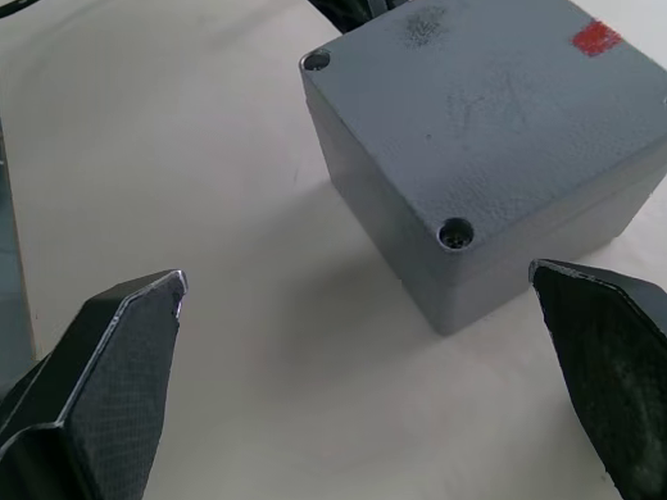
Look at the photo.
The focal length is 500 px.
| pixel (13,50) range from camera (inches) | 10.9 |
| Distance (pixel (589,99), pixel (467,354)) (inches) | 3.2 |
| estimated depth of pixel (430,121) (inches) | 4.9 |
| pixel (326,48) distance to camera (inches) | 5.7 |
